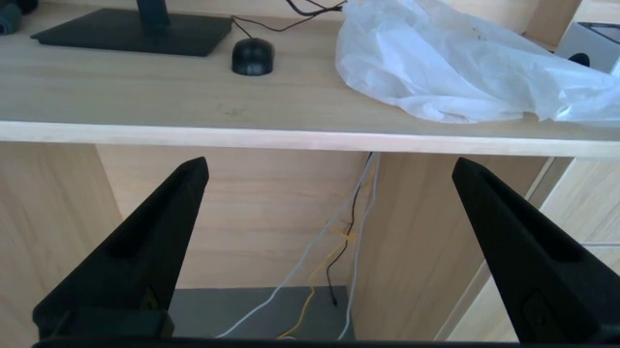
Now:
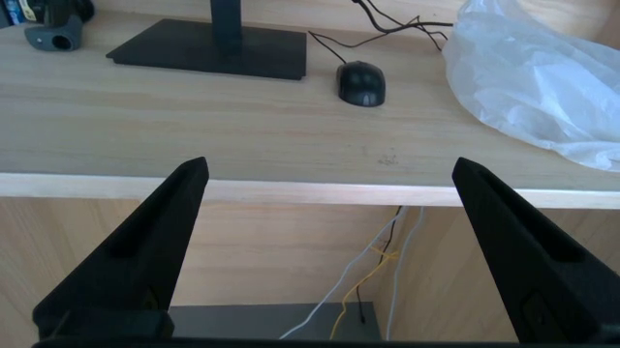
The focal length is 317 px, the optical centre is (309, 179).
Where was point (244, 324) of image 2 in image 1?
[218, 305]
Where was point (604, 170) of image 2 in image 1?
[437, 121]
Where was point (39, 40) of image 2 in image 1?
out of view
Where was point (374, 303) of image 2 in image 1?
[347, 286]
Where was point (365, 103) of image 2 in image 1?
[249, 73]
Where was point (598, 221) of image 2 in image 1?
hidden
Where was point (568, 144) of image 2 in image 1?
[404, 99]
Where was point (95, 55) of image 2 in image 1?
[27, 38]
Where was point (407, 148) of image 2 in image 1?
[261, 104]
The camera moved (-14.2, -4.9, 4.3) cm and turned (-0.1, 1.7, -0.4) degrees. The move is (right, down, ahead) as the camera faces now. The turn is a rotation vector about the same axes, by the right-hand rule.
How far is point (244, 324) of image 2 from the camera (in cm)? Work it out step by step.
In image 1: (218, 305)
Lens distortion: small
Without the rotation = (218, 305) rotated by (0.1, -1.7, 0.4) degrees = (207, 305)
Parallax in x = 207 - 244 = -37 px
Pixels from centre = 207 - 309 = -102 px
Depth = (focal length * move right - pixels from centre * move ahead) / parallax = (317 * (-14.2) - (-102) * 4.3) / (-37) = (-4501.4 - (-438.6)) / (-37) = -4062.8 / (-37) = 109.8 cm
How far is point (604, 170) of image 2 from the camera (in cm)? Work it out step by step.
In image 1: (437, 121)
Lens distortion: small
Without the rotation = (437, 121) rotated by (0.1, -1.7, 0.4) degrees = (427, 122)
Parallax in x = 427 - 604 = -177 px
Pixels from centre = 427 - 309 = 118 px
Depth = (focal length * move right - pixels from centre * move ahead) / parallax = (317 * (-14.2) - 118 * 4.3) / (-177) = (-4501.4 - 507.4) / (-177) = -5008.8 / (-177) = 28.3 cm
